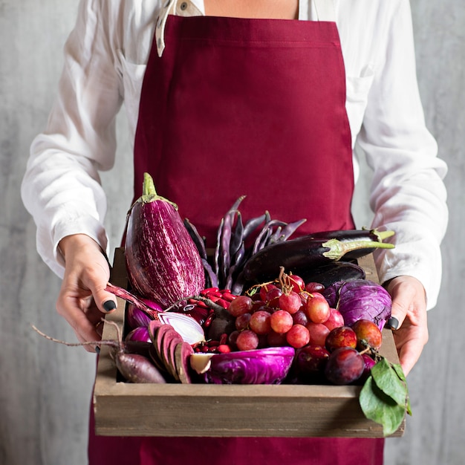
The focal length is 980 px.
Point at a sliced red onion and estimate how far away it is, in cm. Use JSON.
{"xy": [183, 326], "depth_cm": 111.5}
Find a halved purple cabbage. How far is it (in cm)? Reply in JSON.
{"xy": [250, 366], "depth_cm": 101.3}
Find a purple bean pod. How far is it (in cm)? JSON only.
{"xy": [237, 235], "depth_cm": 135.2}
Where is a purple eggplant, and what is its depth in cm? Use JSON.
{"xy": [304, 255], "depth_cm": 121.2}
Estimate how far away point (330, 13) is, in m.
1.422
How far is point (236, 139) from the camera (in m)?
1.432
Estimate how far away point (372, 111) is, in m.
1.520
